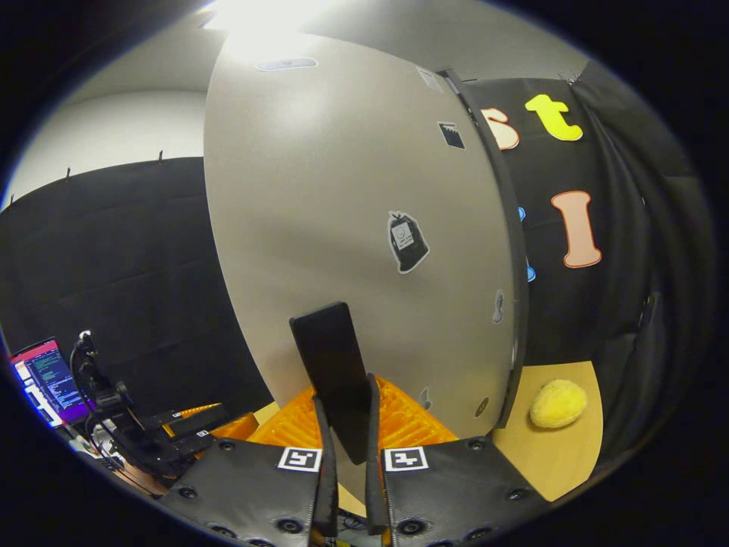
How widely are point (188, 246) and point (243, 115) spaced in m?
1.30

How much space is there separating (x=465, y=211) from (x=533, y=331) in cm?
83.6

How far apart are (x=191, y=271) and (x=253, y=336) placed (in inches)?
50.64

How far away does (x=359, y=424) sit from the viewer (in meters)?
0.12

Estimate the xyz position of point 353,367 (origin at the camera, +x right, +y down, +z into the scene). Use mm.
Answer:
(-6, 61, 129)

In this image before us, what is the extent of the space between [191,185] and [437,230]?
1513 millimetres

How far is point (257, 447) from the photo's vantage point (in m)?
0.06

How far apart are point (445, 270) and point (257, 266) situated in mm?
172

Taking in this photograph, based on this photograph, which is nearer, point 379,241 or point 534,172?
point 379,241

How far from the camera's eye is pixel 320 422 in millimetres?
93

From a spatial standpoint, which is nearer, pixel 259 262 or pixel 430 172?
pixel 259 262

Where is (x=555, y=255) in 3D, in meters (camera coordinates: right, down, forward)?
(0.698, -0.079, 0.682)

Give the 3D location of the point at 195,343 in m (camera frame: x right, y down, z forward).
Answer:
(-0.887, 0.416, 0.999)

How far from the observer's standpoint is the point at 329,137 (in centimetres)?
15.2

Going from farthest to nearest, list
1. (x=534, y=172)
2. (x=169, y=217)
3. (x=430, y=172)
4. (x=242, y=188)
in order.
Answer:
(x=169, y=217) → (x=534, y=172) → (x=430, y=172) → (x=242, y=188)

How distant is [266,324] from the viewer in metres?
0.12

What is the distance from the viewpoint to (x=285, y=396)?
0.12m

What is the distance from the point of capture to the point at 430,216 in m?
0.21

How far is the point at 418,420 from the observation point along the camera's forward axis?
0.09 meters

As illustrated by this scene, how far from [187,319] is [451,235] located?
1303mm

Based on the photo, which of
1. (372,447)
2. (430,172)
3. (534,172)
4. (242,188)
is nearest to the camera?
(372,447)

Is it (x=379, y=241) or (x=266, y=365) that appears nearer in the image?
(x=266, y=365)

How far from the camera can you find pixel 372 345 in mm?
171
